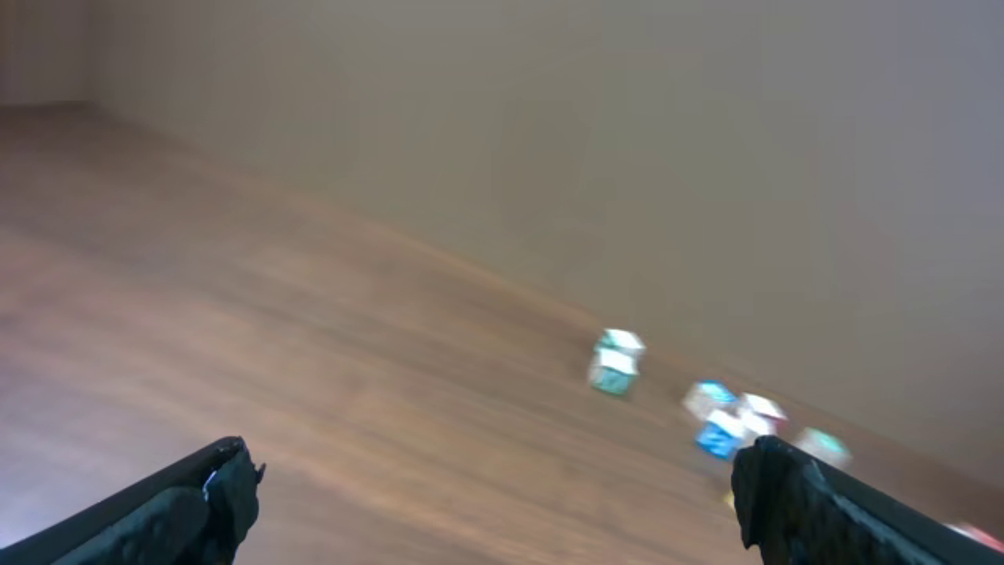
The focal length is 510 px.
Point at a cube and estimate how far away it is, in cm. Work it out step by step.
Location: (709, 397)
Edges: (693, 414), (722, 385)
Span in the image = sqrt((722 - 693)^2 + (414 - 385)^2) = 41 px
Physical span ≈ 4.3 cm
Distance = focal length * physical span / span in the image = 510 * 4.3 / 41 = 53.5 cm
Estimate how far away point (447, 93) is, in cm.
56.6
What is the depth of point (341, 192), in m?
0.627
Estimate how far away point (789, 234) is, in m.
0.585
